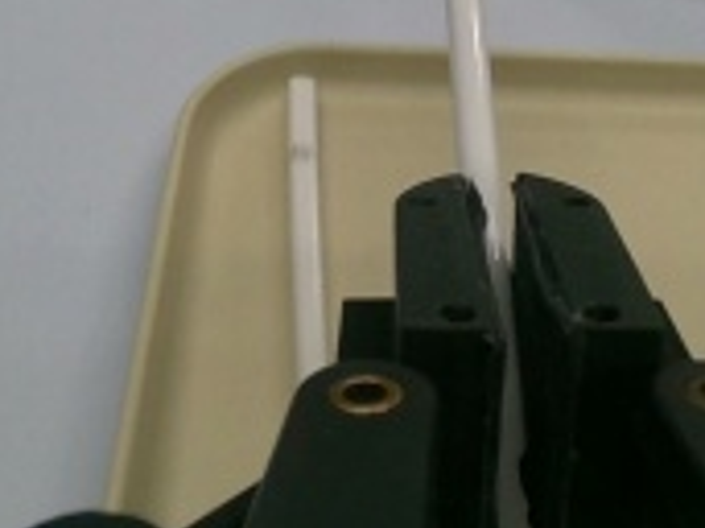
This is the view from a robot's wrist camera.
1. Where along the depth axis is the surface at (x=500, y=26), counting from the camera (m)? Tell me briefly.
The camera is 0.272 m from the surface at (x=500, y=26).
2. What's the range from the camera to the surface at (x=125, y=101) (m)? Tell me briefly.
0.238 m, roughly.
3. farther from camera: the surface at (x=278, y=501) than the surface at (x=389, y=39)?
No.
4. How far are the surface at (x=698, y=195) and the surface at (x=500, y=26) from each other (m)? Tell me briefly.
Around 0.087 m, point to point.
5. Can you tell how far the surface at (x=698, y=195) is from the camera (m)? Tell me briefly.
Its depth is about 0.221 m.
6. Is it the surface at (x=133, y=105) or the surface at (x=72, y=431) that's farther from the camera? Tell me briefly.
The surface at (x=133, y=105) lies farther out.
